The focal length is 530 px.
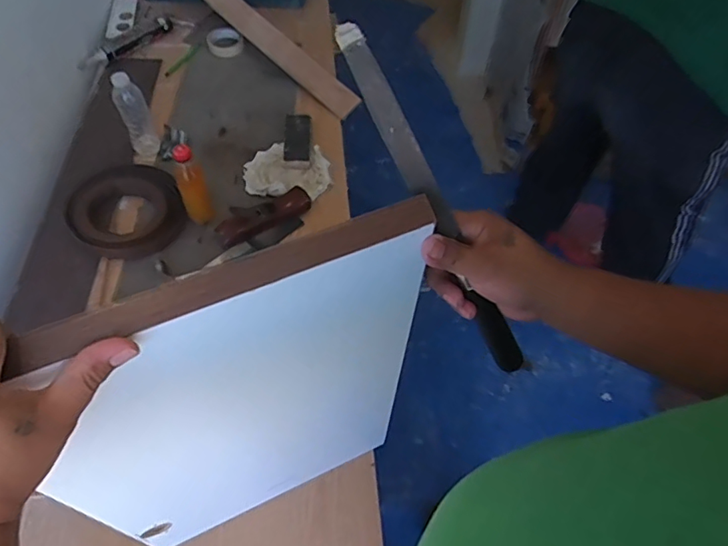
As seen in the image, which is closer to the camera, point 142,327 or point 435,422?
point 142,327

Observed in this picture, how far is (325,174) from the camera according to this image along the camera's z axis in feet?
3.746

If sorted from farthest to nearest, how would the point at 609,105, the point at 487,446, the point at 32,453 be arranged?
the point at 487,446, the point at 609,105, the point at 32,453

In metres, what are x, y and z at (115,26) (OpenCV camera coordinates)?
(-0.664, -0.658, 1.428)

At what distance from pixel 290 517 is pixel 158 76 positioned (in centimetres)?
114.7

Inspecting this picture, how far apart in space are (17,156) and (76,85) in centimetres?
28.3

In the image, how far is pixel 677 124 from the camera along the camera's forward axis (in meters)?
1.060

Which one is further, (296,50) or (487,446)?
(487,446)

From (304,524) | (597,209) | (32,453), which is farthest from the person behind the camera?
(597,209)

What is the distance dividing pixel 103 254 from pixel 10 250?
22.3 centimetres

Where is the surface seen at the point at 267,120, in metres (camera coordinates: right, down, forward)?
(-0.224, -0.355, 1.241)

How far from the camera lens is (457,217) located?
1.367ft

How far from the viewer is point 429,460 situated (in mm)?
1406

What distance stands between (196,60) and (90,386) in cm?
120.2

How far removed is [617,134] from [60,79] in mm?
1247

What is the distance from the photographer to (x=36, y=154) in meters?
1.147

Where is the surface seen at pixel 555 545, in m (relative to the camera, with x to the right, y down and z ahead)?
(0.098, 0.140, 0.274)

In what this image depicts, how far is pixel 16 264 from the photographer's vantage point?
41.61 inches

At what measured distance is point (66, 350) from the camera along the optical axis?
1.042ft

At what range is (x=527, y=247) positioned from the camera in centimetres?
40.6

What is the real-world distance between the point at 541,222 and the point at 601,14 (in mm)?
902

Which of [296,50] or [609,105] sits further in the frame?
[296,50]

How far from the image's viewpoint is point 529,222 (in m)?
1.834
